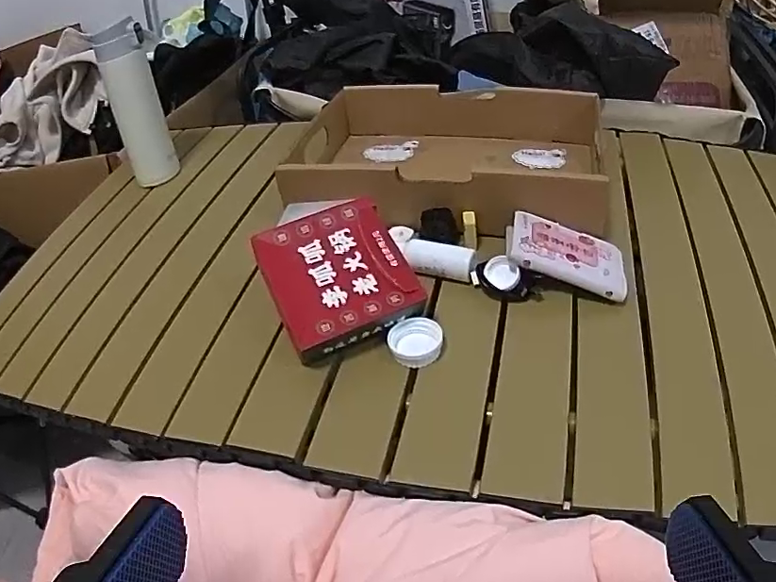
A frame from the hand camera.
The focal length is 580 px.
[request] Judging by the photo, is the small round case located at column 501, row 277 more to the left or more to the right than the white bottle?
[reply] right
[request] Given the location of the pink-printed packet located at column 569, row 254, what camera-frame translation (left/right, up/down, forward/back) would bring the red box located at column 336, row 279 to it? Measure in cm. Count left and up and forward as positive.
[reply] [-18.6, 2.5, 3.8]
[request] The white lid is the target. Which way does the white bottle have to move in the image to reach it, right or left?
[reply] right
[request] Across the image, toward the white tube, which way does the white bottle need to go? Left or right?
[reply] right
